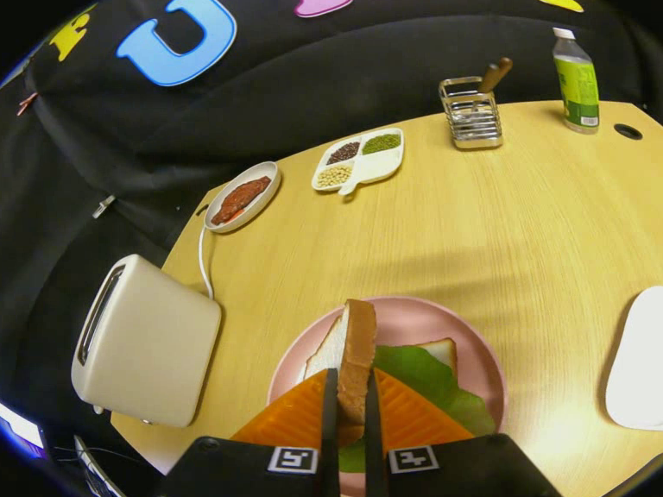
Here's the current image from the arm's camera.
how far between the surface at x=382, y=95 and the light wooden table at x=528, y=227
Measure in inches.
Around 17.2 inches
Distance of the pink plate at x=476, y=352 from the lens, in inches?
Around 7.1 inches
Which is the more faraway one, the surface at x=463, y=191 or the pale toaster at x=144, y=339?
The surface at x=463, y=191
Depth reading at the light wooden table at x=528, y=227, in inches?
Around 9.6 inches
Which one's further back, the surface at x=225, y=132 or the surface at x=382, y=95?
The surface at x=225, y=132
